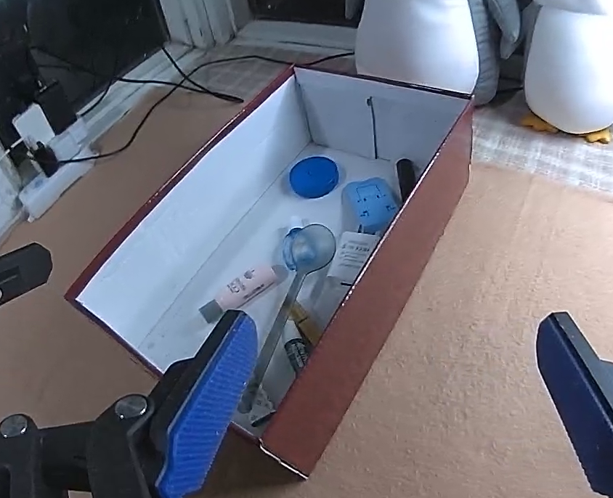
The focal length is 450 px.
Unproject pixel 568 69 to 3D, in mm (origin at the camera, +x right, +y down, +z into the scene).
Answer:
(259, -179, 367)

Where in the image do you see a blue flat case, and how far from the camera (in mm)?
(369, 204), 401 mm

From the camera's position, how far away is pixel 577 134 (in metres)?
0.428

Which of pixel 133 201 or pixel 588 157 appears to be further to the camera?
pixel 133 201

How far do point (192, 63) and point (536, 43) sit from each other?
0.556m

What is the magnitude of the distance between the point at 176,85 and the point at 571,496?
2.374ft

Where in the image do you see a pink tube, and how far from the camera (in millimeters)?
[245, 287], 372 millimeters

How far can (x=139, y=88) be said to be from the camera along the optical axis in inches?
26.58

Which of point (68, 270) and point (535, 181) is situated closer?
point (535, 181)

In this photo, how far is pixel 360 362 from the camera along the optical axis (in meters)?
0.299

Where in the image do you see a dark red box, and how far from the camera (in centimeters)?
(386, 319), 31.7 centimeters

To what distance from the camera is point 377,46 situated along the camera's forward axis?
18.29 inches

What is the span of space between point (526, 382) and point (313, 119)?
33.7 centimetres

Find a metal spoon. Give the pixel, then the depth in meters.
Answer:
(300, 275), 0.376 meters

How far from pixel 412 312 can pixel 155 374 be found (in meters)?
0.199

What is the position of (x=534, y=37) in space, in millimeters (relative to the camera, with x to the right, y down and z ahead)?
(231, -220, 384)

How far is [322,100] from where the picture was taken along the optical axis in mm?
441

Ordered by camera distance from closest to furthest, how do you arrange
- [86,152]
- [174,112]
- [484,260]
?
1. [484,260]
2. [86,152]
3. [174,112]

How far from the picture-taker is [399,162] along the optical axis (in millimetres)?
433

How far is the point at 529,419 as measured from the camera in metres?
0.270

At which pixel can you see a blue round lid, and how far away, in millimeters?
[313,175], 447 millimeters

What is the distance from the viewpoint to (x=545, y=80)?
1.298 ft
